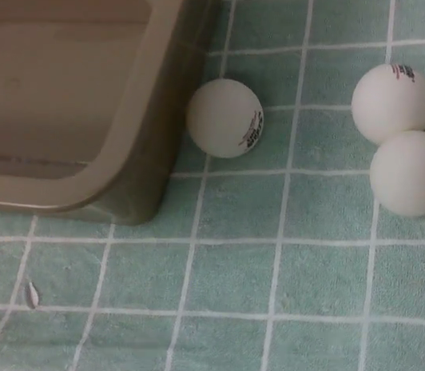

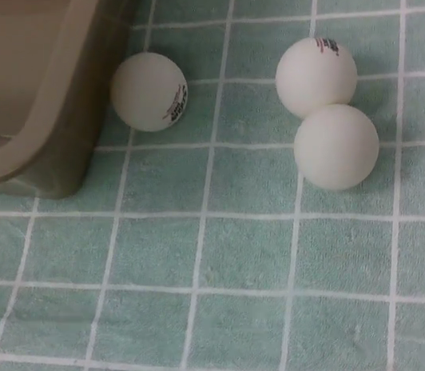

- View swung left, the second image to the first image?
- Yes.
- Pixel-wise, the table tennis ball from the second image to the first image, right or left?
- Right.
